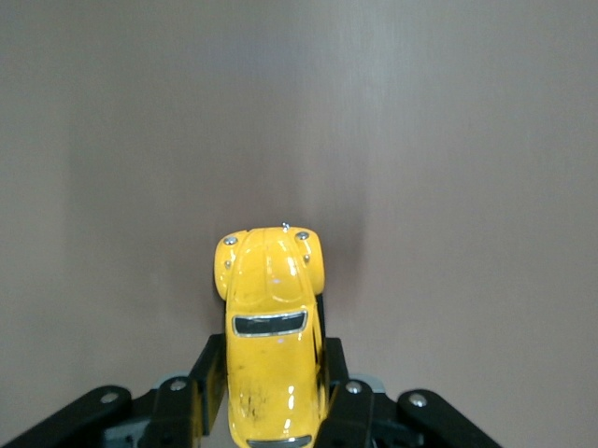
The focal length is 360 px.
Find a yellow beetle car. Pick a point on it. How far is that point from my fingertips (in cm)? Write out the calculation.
Where the fingertips would meet: pixel (277, 356), depth ≈ 16.4 cm
Yellow beetle car: pixel (269, 332), depth ≈ 13.4 cm
Ahead = object depth - fingertip depth = 13.4 - 16.4 = -3.0 cm
Right of the fingertips ≈ -0.1 cm
Down from the fingertips ≈ -2.0 cm
Straight-line distance = √(ahead² + right² + down²) = √((-3.0)² + (-0.1)² + (-2.0)²) = 3.6 cm
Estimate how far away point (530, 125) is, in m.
0.169
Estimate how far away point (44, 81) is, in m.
0.159
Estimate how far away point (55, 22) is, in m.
0.159
